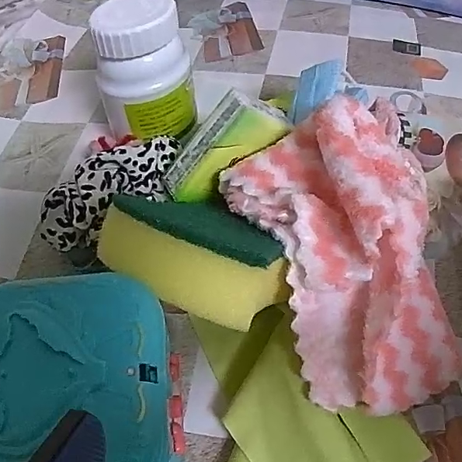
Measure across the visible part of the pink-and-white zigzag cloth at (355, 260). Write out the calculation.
Real size ≈ 14.5 cm
Opposite edges: (298, 126), (416, 404)
Size in the image = √((416 - 298)² + (404 - 126)²) = 302 px
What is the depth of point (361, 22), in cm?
39.3
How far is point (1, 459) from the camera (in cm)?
12.5
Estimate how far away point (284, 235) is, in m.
0.199
